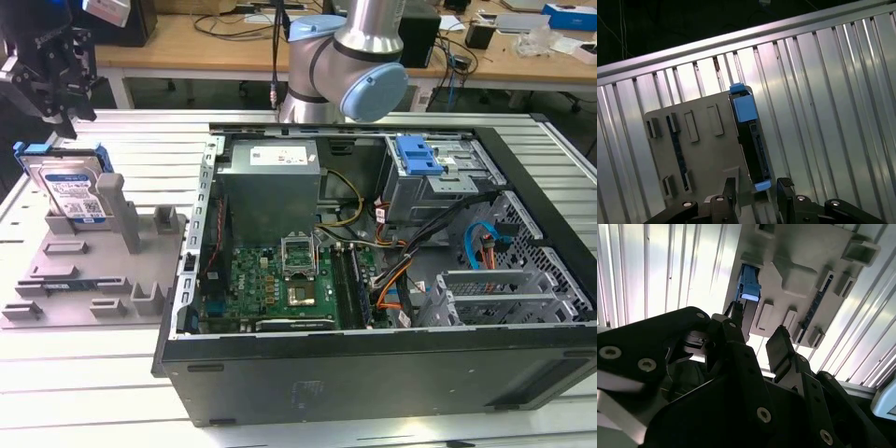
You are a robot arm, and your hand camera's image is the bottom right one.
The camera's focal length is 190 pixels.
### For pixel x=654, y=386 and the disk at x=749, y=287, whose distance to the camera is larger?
the disk at x=749, y=287

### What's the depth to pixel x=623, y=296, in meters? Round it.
0.35 meters

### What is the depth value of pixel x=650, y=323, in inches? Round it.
3 inches

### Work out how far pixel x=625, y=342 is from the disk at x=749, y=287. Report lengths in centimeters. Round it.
13 centimeters

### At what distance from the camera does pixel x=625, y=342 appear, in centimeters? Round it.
7 centimeters

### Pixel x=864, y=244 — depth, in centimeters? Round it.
26 centimeters

